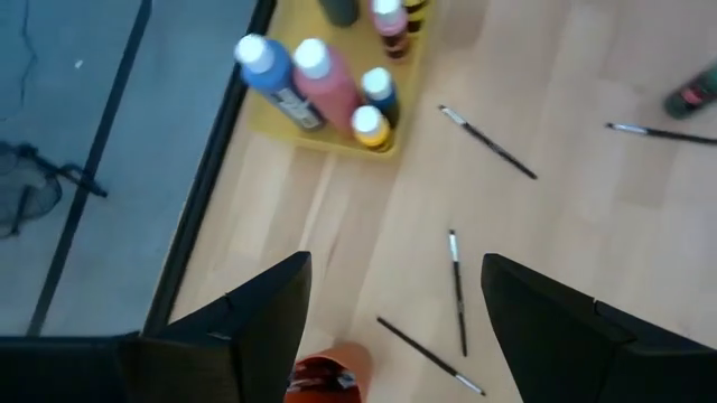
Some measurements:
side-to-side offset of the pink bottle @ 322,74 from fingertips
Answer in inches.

1.8 in to the left

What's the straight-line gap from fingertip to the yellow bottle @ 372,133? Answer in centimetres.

roughly 27.1 cm

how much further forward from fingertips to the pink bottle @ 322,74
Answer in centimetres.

roughly 24.6 cm

